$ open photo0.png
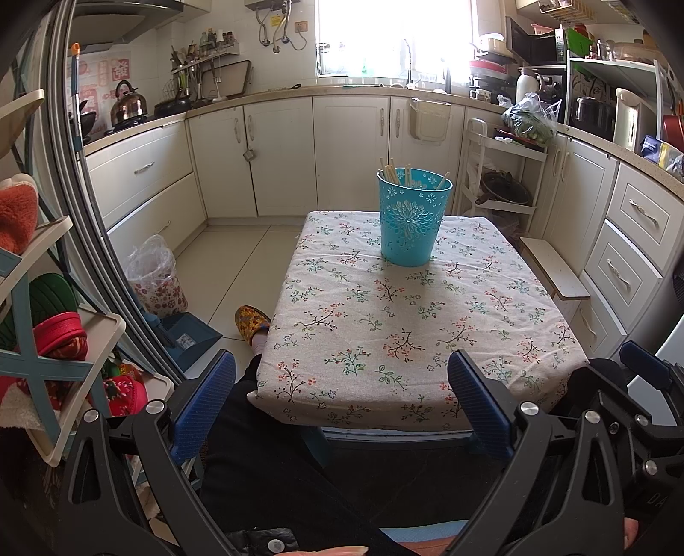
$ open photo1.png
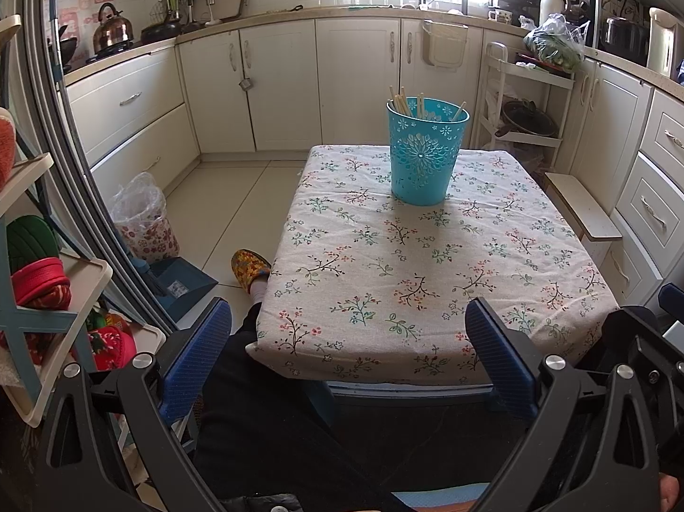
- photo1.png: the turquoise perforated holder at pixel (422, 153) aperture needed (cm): 11.3
